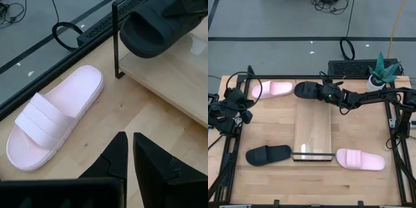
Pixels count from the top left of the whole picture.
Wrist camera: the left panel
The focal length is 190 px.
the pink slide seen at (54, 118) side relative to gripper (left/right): left
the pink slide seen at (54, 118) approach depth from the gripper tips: 8.1 inches
